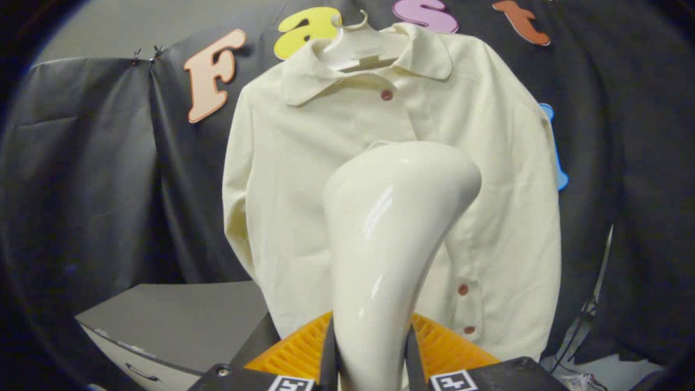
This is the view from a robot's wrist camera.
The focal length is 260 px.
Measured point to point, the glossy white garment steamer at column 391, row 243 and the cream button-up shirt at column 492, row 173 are 22.1 centimetres apart.
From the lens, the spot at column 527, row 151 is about 26.1 centimetres away.
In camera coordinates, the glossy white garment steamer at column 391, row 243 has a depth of 11.0 centimetres.
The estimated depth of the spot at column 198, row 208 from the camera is 65.7 centimetres.
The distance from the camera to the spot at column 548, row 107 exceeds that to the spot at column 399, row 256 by 45.0 centimetres.
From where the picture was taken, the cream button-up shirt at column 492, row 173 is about 26.3 centimetres away.
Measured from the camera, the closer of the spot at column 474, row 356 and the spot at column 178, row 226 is the spot at column 474, row 356.
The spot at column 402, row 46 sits 27.9 centimetres from the camera.
